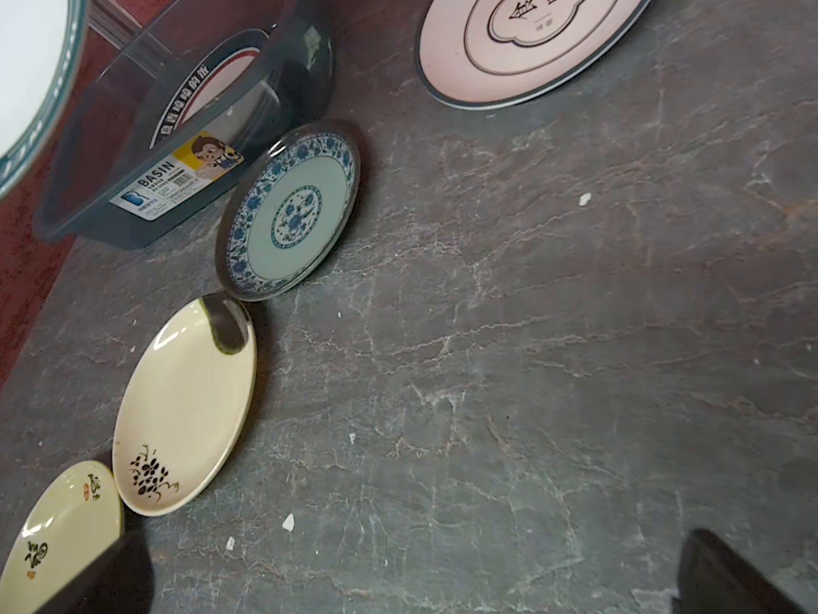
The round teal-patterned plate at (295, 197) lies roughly 37.4 centimetres from the fingertips.
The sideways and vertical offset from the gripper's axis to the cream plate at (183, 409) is 16.4 centimetres to the left and 18.9 centimetres down.
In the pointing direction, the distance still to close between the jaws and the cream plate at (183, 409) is 25.7 centimetres.
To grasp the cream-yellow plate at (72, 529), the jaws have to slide left.
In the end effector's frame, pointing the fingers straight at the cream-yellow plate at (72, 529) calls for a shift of 26.0 centimetres to the left and 27.9 centimetres down.
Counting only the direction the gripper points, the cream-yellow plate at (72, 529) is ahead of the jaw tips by 23.0 centimetres.
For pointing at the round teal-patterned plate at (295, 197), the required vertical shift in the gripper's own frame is down.
